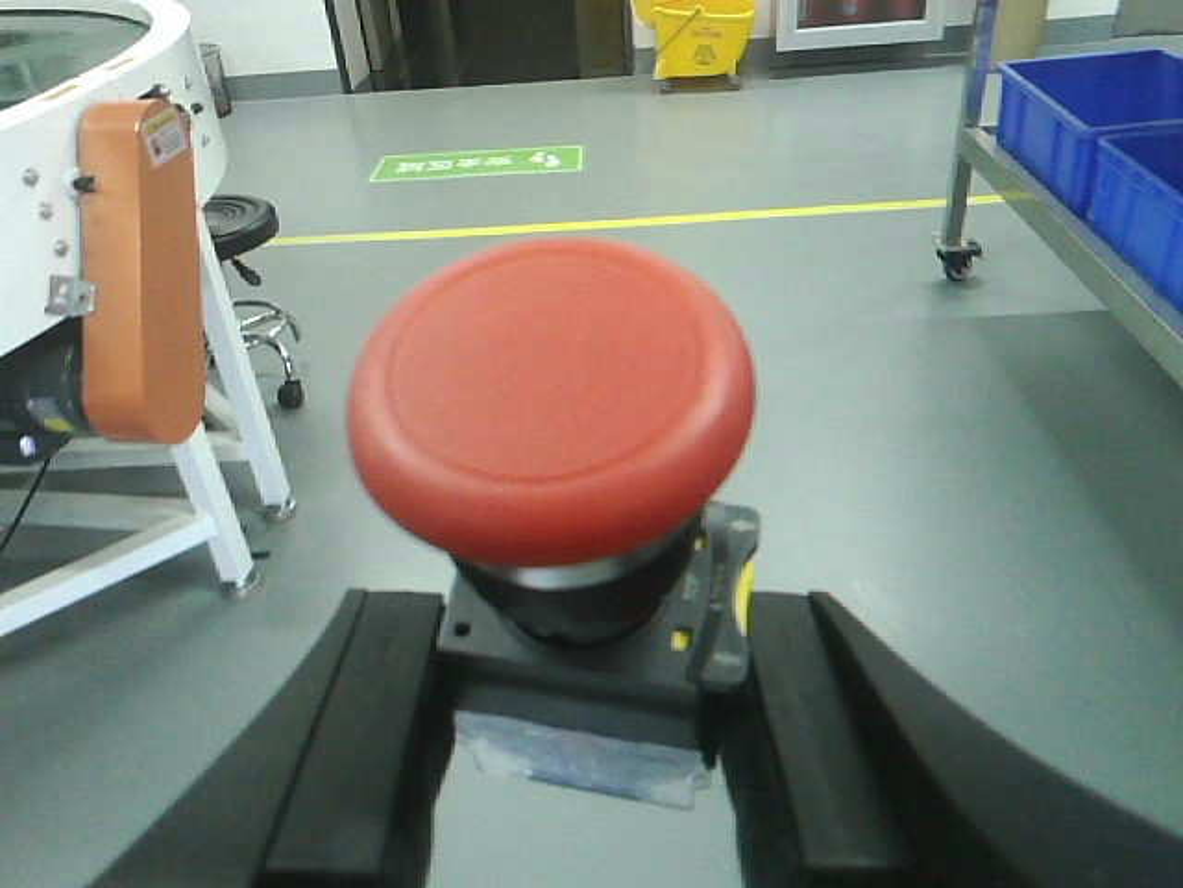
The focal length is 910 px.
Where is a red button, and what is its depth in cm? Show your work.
Location: (551, 396)
Edges: (350, 402), (751, 402)
Apparent size = 751 - 350 = 401 px
Actual size ≈ 3.9 cm
Distance = focal length · actual size / apparent size = 910 · 3.9 / 401 = 8.9 cm
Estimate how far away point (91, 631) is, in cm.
156.4
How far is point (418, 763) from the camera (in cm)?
9.4
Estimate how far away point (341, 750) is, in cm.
8.7
